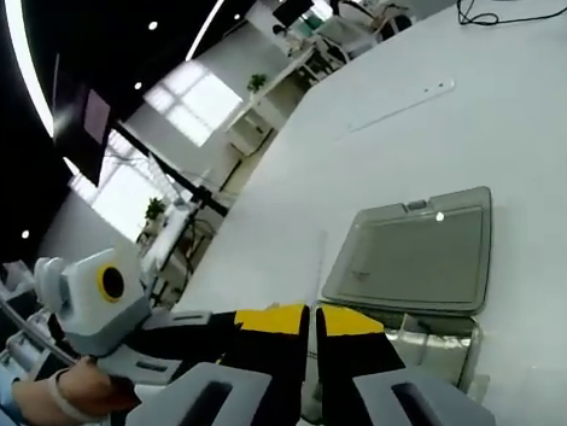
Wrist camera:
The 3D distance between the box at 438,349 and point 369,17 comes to 211 centimetres.
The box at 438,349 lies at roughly 16 centimetres from the camera.
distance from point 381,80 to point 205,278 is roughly 72 centimetres
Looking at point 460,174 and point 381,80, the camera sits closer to point 460,174.
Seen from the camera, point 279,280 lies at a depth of 40 centimetres.
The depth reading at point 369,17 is 145 centimetres.
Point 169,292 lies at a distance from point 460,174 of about 402 centimetres.
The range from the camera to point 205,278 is 67 centimetres.
